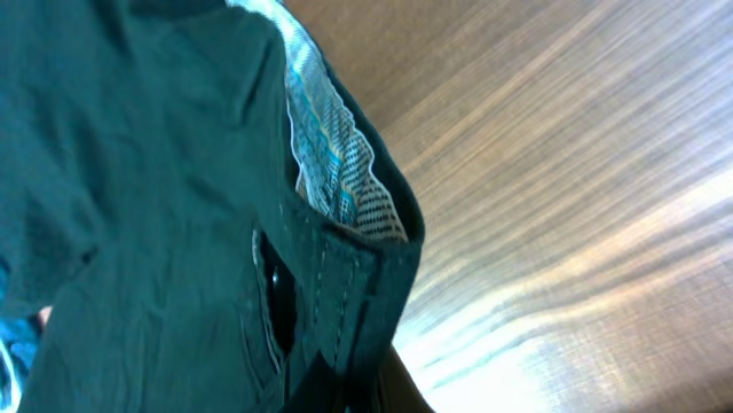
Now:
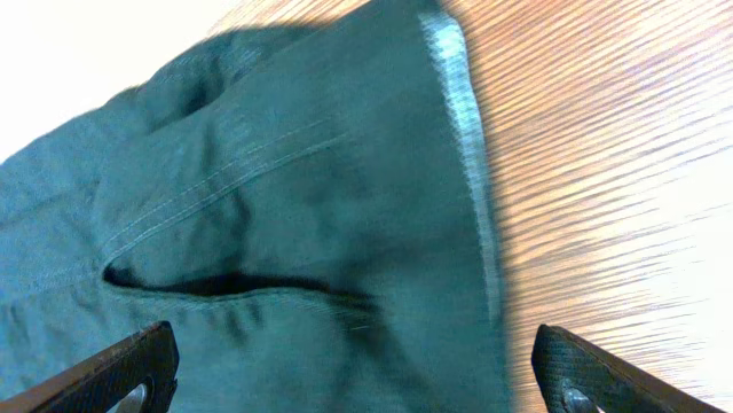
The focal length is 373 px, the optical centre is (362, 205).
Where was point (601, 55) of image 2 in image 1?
out of view
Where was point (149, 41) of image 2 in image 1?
out of view
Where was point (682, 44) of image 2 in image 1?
out of view
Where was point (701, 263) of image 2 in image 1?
out of view
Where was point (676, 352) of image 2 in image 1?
out of view
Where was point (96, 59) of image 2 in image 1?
out of view
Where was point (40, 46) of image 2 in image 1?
out of view
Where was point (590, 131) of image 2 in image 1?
out of view
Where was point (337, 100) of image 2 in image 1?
out of view
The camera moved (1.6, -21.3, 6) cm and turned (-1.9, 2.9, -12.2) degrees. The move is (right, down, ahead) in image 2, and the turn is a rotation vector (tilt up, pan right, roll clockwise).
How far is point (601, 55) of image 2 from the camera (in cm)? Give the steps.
In image 1: out of view, so can't triangulate
Estimated depth ≈ 12.6 cm
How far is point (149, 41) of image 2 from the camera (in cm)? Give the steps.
In image 1: out of view, so can't triangulate
Estimated depth ≈ 19.7 cm
